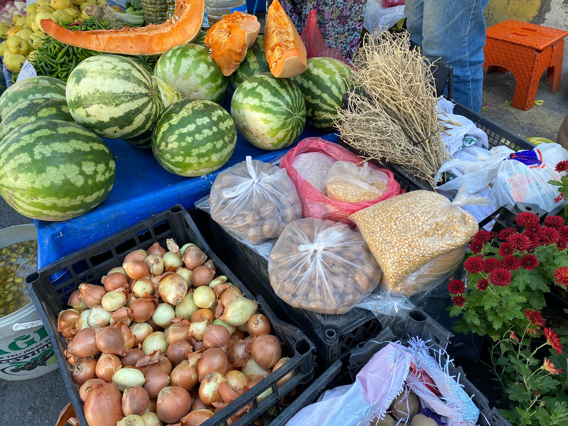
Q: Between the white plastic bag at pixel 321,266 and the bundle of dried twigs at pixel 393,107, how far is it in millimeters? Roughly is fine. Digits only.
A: 548
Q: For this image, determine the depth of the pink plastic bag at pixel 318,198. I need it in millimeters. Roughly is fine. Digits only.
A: 1049
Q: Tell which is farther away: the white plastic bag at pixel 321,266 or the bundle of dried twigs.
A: bundle of dried twigs
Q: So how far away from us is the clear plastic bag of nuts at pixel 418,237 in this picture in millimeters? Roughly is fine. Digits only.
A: 869
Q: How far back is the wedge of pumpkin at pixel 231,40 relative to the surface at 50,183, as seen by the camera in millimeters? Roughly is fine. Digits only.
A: 307
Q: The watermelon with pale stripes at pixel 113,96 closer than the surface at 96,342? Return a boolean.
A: false
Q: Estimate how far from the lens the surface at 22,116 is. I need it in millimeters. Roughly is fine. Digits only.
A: 1082
